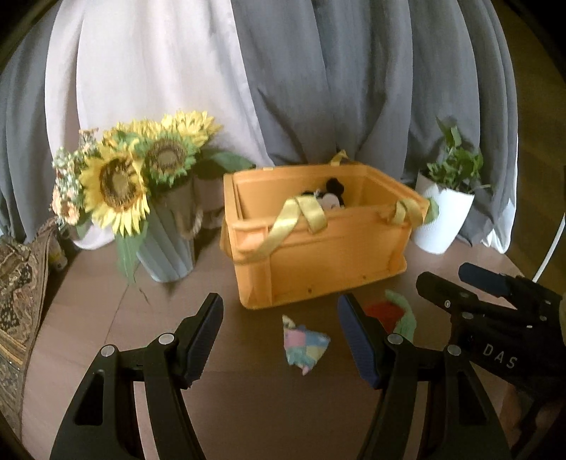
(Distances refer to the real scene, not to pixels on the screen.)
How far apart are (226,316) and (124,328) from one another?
16.8 cm

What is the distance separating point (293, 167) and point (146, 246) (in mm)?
274

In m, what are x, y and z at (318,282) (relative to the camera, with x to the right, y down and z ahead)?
(0.054, 0.061, 0.305)

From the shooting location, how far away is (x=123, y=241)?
0.193m

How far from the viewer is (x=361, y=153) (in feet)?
1.355

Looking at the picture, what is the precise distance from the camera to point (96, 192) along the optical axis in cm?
16.3

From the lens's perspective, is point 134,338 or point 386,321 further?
point 134,338

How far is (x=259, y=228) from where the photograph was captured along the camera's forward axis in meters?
0.217

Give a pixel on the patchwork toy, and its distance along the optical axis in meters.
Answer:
(303, 349), 0.209 meters

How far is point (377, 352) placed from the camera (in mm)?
67

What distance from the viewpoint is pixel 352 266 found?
11.90 inches

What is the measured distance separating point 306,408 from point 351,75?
0.516 metres

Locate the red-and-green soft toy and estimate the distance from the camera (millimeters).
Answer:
(393,313), 209 millimeters

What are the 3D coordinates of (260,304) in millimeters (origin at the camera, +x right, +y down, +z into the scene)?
(-27, 87, 283)

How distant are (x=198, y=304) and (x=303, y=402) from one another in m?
0.203

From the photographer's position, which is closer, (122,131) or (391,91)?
(122,131)

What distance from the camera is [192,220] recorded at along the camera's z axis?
0.313m

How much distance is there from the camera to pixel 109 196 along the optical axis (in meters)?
0.176
